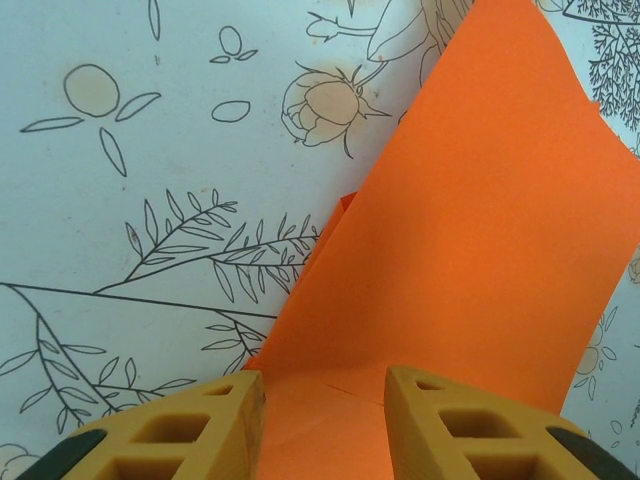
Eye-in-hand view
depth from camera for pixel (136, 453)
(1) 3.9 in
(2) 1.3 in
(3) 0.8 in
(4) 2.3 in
4
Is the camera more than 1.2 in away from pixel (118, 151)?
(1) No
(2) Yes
2
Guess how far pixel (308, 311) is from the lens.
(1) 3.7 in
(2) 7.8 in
1
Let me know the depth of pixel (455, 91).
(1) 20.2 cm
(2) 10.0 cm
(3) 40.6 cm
2
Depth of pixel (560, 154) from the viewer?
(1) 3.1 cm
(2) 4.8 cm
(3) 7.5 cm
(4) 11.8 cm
4
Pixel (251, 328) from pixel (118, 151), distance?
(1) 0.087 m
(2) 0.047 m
2
